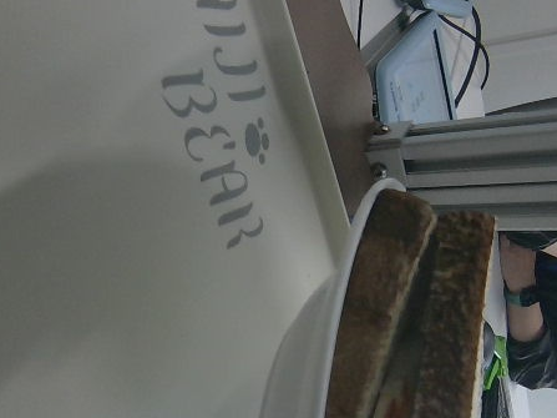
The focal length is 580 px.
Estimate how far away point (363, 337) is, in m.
0.14
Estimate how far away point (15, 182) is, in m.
0.17
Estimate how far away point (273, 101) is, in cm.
27.7
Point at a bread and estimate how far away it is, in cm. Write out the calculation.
Position in the image: (413, 356)
Edge pixels: (333, 368), (478, 379)
Apparent size = √((478 − 333)² + (379 − 368)²) = 145 px
Real size ≈ 3.3 cm
Distance = focal length × real size ÷ apparent size = 580 × 3.3 ÷ 145 = 13.2 cm
